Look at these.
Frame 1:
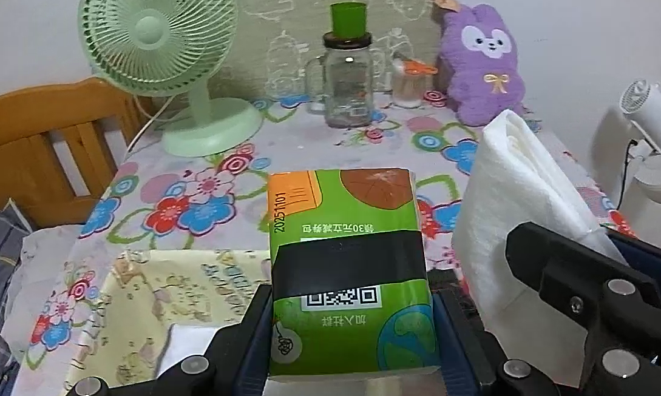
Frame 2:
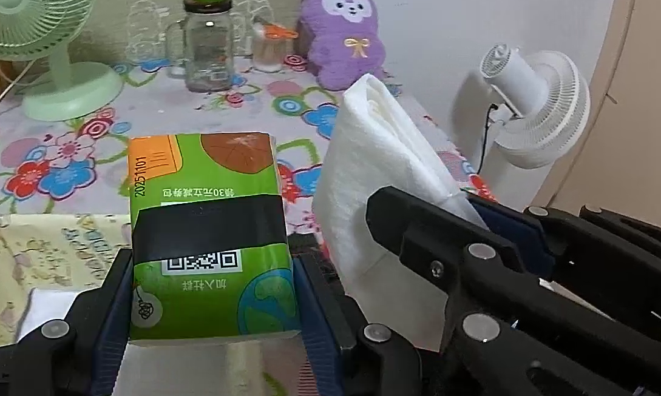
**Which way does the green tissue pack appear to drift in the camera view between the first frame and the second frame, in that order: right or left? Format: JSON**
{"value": "left"}

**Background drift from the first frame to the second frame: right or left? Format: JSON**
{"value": "left"}

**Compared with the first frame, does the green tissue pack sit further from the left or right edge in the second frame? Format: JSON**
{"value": "right"}

